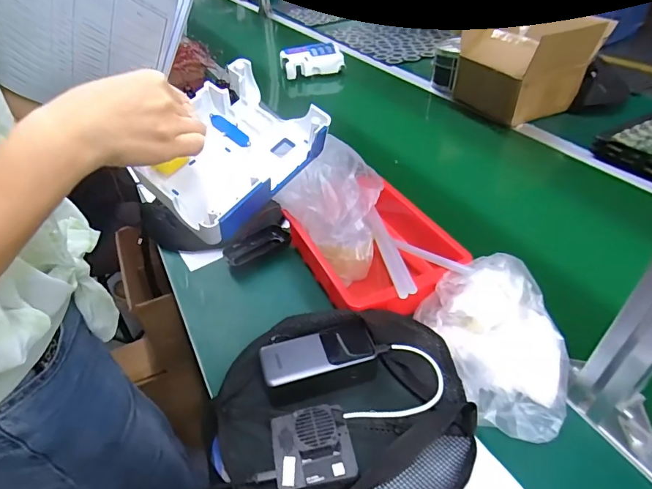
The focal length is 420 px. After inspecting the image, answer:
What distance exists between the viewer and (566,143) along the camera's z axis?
92.7cm

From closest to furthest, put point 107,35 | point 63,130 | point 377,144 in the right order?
point 63,130, point 107,35, point 377,144

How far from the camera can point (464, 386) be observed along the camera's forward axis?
47.4cm

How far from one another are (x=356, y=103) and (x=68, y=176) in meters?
1.131

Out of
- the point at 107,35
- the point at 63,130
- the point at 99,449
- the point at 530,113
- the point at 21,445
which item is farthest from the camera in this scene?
the point at 530,113

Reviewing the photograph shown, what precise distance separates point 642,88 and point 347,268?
1.059 metres

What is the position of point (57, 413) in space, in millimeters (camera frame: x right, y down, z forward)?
(-282, 178, 415)

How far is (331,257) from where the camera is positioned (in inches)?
22.79

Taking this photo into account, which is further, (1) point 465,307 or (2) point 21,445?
(1) point 465,307

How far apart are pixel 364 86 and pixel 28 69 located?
1.025 metres

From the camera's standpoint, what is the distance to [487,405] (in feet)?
1.541

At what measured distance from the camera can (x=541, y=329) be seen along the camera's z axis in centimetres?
50.0

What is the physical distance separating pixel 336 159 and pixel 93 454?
1.505ft

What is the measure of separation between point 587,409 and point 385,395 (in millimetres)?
209

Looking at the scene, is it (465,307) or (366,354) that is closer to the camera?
(366,354)

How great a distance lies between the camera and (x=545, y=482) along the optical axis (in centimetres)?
41.8

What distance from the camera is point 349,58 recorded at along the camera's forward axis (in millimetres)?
1270

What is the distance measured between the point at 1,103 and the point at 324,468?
452mm

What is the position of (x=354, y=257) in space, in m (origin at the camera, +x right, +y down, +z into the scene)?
(0.038, 0.017, 0.573)

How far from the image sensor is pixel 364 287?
61.7 cm

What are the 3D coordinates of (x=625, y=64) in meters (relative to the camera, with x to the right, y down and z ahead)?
(0.872, -0.529, 1.291)

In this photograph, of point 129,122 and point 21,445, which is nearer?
point 129,122

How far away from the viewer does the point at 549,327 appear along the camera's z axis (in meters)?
0.496
